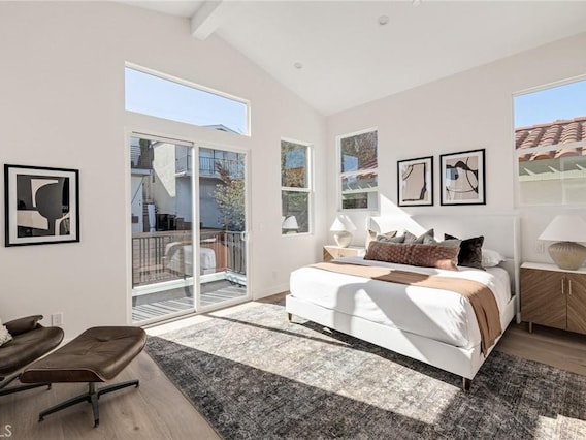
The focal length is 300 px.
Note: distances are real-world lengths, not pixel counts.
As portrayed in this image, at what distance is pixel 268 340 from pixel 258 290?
1533 millimetres

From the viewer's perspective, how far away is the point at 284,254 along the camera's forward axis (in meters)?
5.07

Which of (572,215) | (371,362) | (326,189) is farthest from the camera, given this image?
(326,189)

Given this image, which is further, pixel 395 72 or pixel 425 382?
pixel 395 72

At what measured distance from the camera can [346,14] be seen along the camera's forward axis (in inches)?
136

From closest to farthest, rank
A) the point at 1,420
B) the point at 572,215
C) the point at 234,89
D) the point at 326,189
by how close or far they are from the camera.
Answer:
the point at 1,420 → the point at 572,215 → the point at 234,89 → the point at 326,189

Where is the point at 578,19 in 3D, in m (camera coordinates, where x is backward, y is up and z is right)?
(-3.24, 2.06, 2.93)

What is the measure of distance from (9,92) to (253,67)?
3.01 m

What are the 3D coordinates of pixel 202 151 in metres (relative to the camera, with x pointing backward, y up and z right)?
(-4.07, 0.93, -1.23)

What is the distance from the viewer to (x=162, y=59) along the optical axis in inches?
142

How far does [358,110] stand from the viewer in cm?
535

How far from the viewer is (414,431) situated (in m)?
1.90

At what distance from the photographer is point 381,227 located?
4959 mm

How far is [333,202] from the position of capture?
18.8ft

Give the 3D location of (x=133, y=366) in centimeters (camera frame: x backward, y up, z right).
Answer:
(-267, -132, -144)

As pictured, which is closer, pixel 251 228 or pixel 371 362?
pixel 371 362

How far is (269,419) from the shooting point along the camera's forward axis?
6.52 feet

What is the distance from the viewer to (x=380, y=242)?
13.4ft

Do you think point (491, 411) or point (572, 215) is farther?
point (572, 215)

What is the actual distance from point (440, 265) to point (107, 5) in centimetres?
460

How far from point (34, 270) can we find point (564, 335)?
17.7ft

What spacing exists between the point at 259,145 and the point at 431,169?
2586mm

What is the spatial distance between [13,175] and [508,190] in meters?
5.36
